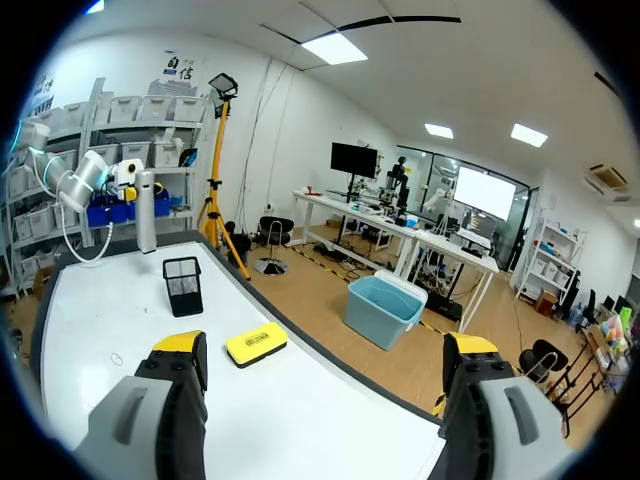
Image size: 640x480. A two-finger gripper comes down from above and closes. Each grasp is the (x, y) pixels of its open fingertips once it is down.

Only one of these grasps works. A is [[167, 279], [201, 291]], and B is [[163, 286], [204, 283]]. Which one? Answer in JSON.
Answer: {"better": "B", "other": "finger_hits_object"}

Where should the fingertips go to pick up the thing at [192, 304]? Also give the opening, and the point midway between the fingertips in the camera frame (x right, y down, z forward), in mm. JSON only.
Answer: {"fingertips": [[162, 281], [202, 275]], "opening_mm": 90, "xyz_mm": [-291, 69, 354]}

